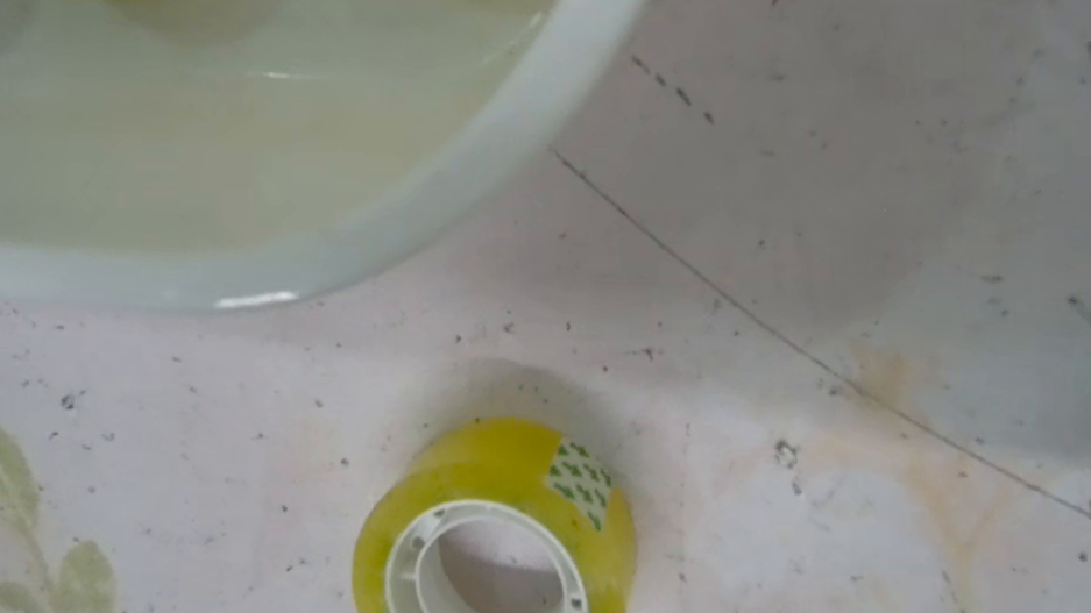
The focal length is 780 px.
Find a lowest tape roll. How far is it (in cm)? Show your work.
Position in the image: (508, 491)
Opposite edges: (356, 550), (628, 591)
Size in pixels = sqrt((628 - 356)**2 + (591 - 550)**2) = 275 px
Real size ~ 4.7 cm
Depth = focal length * real size / size in pixels = 780 * 4.7 / 275 = 13.3 cm
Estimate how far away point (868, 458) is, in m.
0.135
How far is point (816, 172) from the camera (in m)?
0.125
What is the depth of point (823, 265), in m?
0.128
